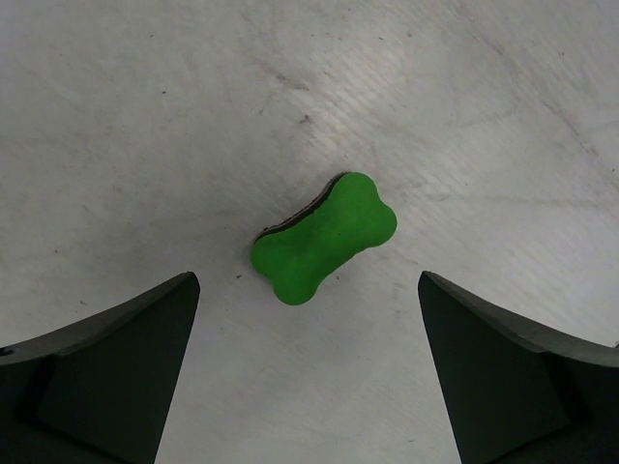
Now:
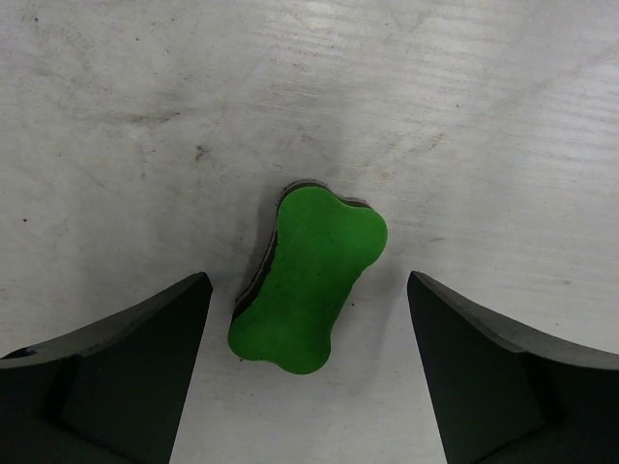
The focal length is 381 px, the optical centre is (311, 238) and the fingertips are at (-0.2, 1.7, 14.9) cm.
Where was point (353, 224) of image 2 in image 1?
[378, 213]
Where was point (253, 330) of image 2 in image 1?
[274, 249]
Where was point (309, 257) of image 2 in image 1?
[341, 219]
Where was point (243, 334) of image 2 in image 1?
[265, 248]
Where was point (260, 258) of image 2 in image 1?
[300, 208]
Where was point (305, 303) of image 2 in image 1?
[319, 249]
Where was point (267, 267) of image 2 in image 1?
[306, 213]
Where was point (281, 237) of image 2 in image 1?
[332, 195]
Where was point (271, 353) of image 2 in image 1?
[274, 274]
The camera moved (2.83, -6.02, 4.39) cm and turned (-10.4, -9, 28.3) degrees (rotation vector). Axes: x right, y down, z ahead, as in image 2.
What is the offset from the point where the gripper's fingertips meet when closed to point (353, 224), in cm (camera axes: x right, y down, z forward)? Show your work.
Same point in image 1: (378, 213)
Lens distortion: small
Without the rotation = (378, 213) rotated by (10.4, 9, -28.3) degrees = (404, 96)
Parallax in y = 96 − 224 = -128 px
Pixels from centre = 96 − 238 = -142 px
Depth = (focal length × move down − pixels from centre × move ahead) ÷ parallax = (381 × (-6.02) − (-142) × 4.39) ÷ (-128) = (-2293.62 − (-623.38)) ÷ (-128) = -1670.24 ÷ (-128) = 13.0 cm
Right of the camera = (x − centre x) × depth ÷ focal length = (353 − 311) × 13.0 ÷ 381 = 1.4 cm
Down from the camera = (y − centre y) × depth ÷ focal length = (224 − 238) × 13.0 ÷ 381 = -0.5 cm
Offset = (right, down, depth) − fingertips = (1.4, -0.5, 13.0) − (-0.2, 1.7, 14.9) = (1.6, -2.2, -1.9) cm
Is that point where the fingertips would close? no
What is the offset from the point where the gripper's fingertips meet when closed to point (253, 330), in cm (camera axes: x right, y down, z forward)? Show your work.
Same point in image 1: (274, 249)
Lens distortion: small
Without the rotation = (274, 249) rotated by (10.4, 9, -28.3) degrees = (324, 184)
Parallax in y = 184 − 330 = -146 px
Pixels from centre = 184 − 238 = -54 px
Depth = (focal length × move down − pixels from centre × move ahead) ÷ parallax = (381 × (-6.02) − (-54) × 4.39) ÷ (-146) = (-2293.62 − (-237.06)) ÷ (-146) = -2056.56 ÷ (-146) = 14.1 cm
Right of the camera = (x − centre x) × depth ÷ focal length = (253 − 311) × 14.1 ÷ 381 = -2.1 cm
Down from the camera = (y − centre y) × depth ÷ focal length = (330 − 238) × 14.1 ÷ 381 = 3.4 cm
Offset = (right, down, depth) − fingertips = (-2.1, 3.4, 14.1) − (-0.2, 1.7, 14.9) = (-1.9, 1.7, -0.8) cm
Is that point where the fingertips would close? yes
